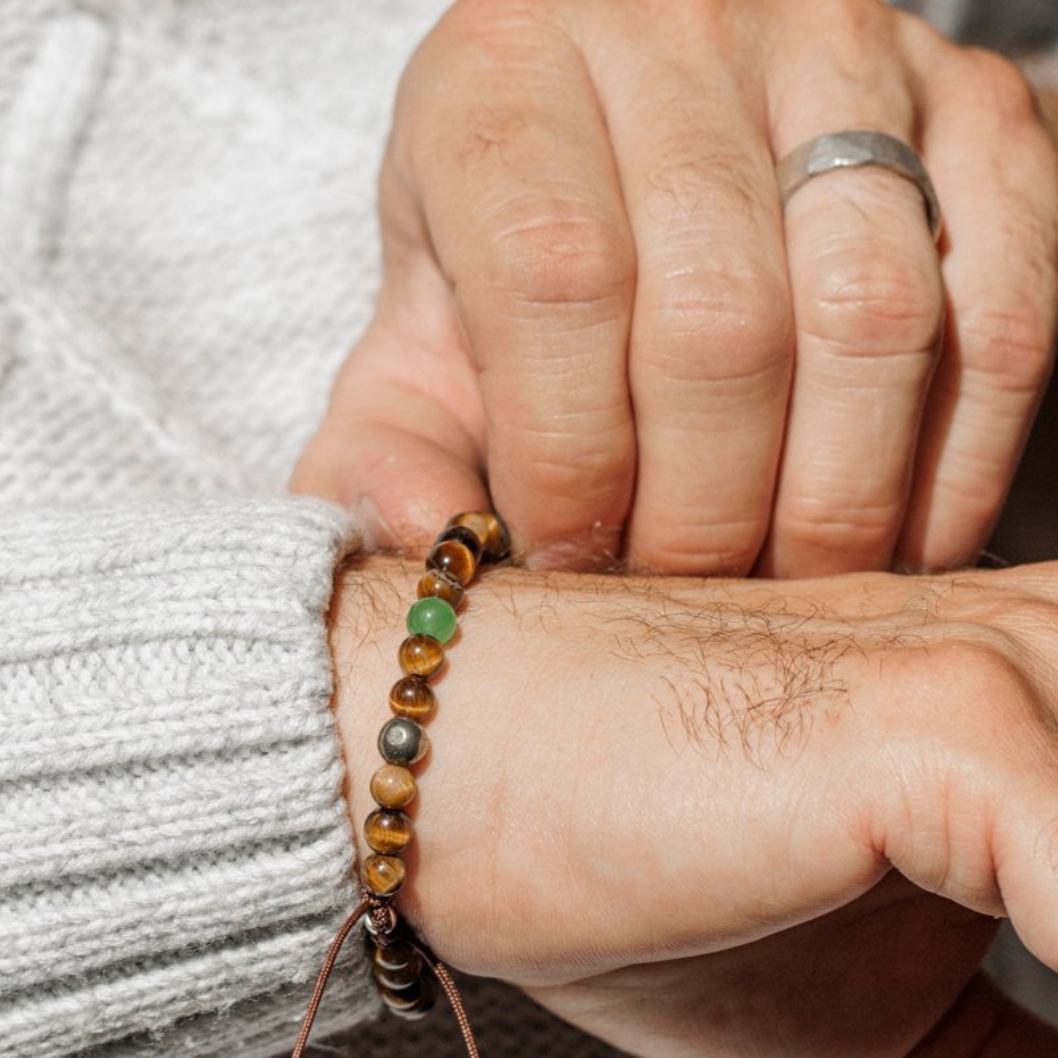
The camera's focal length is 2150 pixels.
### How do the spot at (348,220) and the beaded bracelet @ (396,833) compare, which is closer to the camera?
beaded bracelet @ (396,833)

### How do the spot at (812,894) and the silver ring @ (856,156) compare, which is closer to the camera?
spot at (812,894)

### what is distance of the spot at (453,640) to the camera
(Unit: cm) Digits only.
28.5

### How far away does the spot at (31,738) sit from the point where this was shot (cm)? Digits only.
27.4

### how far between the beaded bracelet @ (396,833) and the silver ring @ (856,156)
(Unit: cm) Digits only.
11.5

